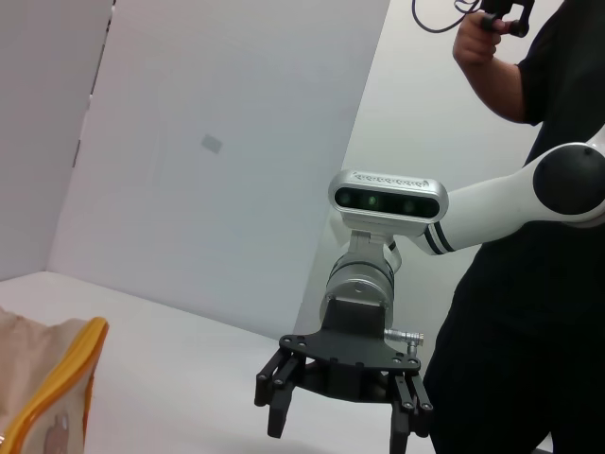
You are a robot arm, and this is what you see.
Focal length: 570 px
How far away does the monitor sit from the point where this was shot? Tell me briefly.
I don't see the monitor anywhere in the frame.
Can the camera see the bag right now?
Yes.
